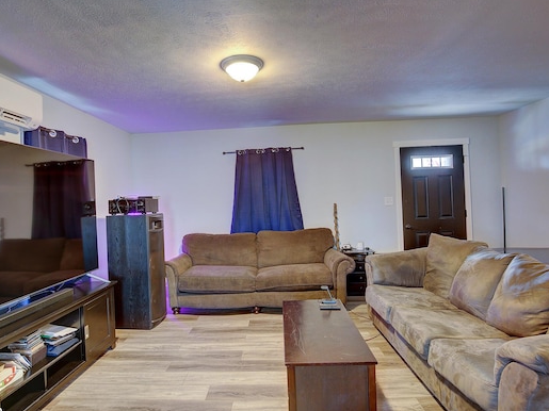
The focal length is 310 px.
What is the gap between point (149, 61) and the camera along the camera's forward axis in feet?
7.58

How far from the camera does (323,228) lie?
436cm

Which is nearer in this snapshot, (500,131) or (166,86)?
(166,86)

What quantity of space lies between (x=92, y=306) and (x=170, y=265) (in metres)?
1.21

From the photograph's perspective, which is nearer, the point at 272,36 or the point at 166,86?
the point at 272,36

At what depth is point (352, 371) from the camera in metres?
1.67

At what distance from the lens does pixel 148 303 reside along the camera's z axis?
10.5 feet

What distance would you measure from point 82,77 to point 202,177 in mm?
2301

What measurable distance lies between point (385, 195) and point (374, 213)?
0.31 metres

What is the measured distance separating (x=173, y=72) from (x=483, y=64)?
2.58 meters

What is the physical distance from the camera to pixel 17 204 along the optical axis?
1983 millimetres

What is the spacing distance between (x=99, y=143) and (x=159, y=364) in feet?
9.02

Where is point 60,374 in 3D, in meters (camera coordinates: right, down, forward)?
(-1.50, 1.18, 2.10)

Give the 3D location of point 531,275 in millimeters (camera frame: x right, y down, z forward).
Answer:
(1531, 418, 1971)

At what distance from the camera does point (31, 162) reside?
212cm

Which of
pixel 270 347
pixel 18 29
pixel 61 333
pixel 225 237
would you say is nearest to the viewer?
pixel 18 29

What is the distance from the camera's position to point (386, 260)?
3139mm

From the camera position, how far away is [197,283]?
11.7ft

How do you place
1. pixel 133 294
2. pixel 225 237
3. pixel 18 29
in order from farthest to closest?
pixel 225 237
pixel 133 294
pixel 18 29

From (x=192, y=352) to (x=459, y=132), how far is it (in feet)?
14.9

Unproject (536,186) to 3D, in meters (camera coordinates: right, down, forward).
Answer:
(3.23, -0.23, 4.08)

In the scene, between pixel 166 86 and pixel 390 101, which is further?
pixel 390 101

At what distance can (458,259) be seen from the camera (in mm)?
2774
